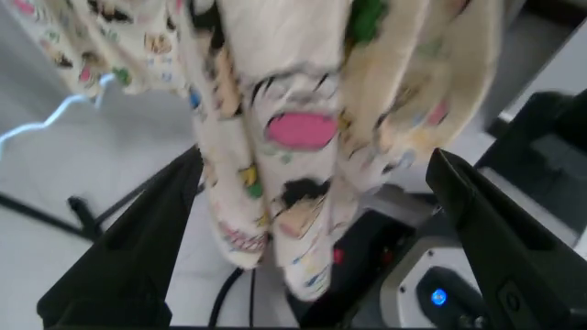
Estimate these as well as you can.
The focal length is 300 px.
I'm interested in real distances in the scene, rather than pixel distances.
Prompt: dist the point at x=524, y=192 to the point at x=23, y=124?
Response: Around 145.3 centimeters

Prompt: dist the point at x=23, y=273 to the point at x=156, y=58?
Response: Around 75.3 centimeters

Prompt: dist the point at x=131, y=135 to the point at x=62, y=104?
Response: Around 31.7 centimeters

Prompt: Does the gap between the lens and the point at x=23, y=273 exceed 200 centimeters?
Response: No

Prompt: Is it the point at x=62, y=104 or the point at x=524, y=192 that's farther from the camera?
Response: The point at x=62, y=104

